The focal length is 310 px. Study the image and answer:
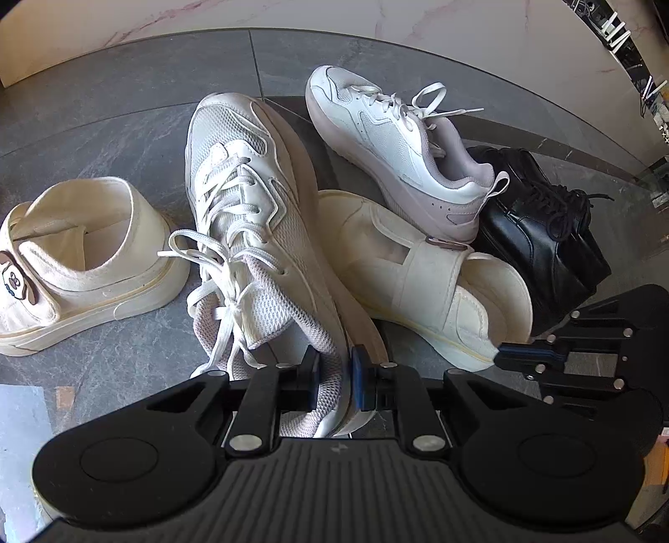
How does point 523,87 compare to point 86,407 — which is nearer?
point 86,407

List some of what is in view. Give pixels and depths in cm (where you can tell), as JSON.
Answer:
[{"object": "grey stone floor", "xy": [125, 83], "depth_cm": 27.5}, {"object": "white mesh sneaker", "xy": [251, 217]}]

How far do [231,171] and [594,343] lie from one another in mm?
254

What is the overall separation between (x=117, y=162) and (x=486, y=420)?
0.353 meters

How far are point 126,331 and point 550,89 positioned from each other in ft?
3.476

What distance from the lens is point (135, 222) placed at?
0.540 ft

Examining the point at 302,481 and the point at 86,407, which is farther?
the point at 86,407

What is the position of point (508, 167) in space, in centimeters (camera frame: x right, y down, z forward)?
(21.2, -13.6, 33.0)

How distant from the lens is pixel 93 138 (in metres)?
0.243

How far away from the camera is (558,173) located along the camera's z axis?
50.8 centimetres

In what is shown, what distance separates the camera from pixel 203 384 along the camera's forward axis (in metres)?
0.082

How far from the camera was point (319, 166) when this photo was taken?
0.309 metres

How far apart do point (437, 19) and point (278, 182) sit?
0.548 m

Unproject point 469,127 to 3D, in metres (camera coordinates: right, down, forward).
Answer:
(0.216, -0.245, 0.437)

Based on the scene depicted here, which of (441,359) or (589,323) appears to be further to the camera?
(441,359)

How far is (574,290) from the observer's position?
0.273 meters

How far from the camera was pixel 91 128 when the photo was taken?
0.245 metres

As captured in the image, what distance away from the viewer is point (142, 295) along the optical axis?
194 mm
